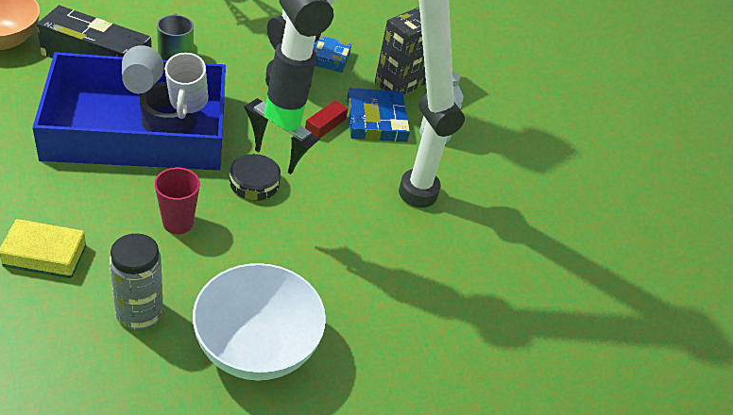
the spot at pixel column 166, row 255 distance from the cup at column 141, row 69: 1 foot
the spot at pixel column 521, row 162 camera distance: 5 feet
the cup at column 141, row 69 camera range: 4 feet
